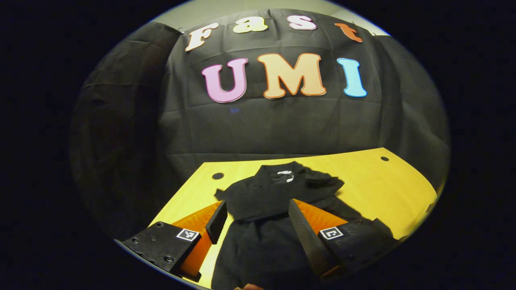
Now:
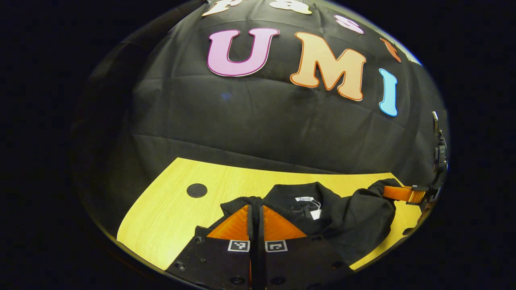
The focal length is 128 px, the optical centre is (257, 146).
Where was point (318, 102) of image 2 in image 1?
[290, 105]
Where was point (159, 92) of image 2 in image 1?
[180, 120]
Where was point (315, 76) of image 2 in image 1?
[280, 88]
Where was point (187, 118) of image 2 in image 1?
[205, 135]
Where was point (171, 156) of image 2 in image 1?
[198, 165]
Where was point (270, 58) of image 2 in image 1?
[248, 82]
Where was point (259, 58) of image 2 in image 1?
[241, 85]
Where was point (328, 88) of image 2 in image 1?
[293, 93]
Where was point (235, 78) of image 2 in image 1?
[230, 103]
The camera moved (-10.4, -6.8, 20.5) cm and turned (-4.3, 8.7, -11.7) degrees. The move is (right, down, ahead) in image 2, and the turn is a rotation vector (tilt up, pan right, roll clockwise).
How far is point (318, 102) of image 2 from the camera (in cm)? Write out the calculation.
Match in image 1: (290, 105)
Lens distortion: too large to triangulate
Estimated depth: about 41.7 cm
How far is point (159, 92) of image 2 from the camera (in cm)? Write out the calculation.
Match in image 1: (180, 120)
Lens distortion: too large to triangulate
Estimated depth: about 40.0 cm
